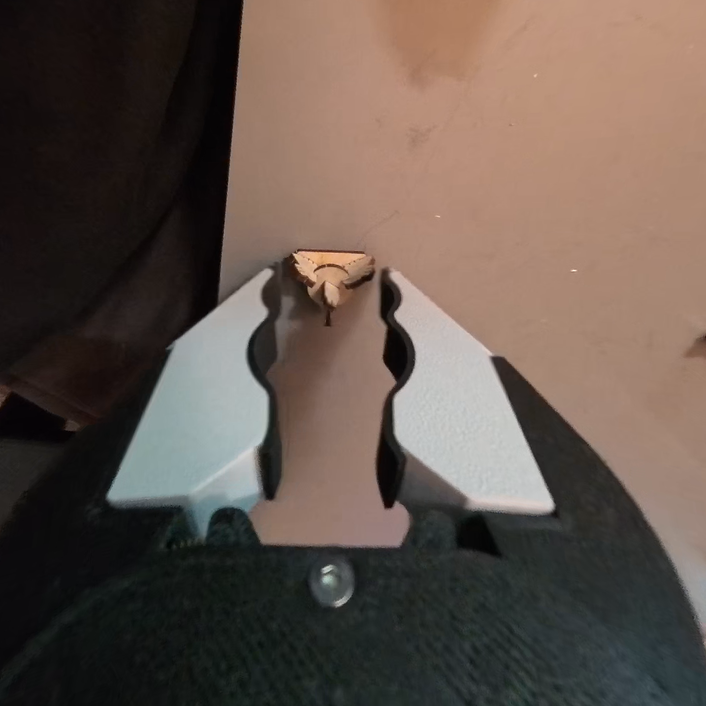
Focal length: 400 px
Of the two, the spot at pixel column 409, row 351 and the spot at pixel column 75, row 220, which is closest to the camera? the spot at pixel column 409, row 351
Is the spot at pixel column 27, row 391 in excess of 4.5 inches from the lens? yes
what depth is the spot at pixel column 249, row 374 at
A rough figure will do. 3 inches
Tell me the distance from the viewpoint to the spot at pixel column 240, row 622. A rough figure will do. 2 inches
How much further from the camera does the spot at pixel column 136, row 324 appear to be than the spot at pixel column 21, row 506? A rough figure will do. 5 inches
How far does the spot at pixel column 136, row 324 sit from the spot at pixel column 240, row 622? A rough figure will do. 7 inches
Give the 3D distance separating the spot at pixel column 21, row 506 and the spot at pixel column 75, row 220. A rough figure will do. 4 inches
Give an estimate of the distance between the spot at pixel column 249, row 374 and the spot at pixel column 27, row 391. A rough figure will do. 9 inches
